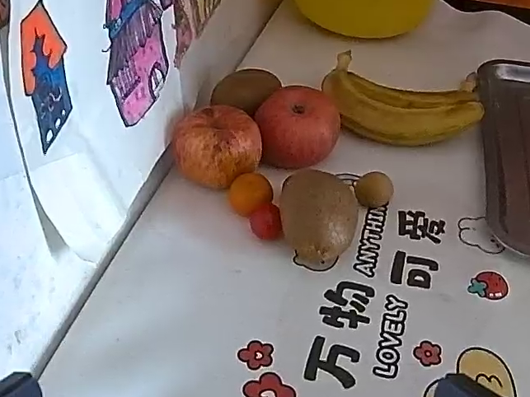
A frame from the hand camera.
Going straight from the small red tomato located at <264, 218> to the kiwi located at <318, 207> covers 4.6 centimetres.
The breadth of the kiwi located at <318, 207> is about 5.2 centimetres.
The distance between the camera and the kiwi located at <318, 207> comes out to 41.3 centimetres.
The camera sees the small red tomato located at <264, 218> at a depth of 44.1 centimetres.
